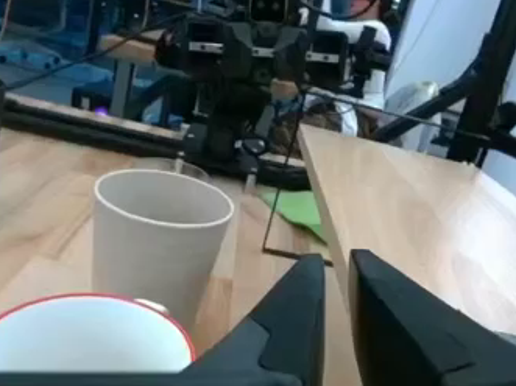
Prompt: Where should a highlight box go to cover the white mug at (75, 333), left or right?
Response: left

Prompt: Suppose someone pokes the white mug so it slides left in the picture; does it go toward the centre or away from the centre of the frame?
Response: away from the centre

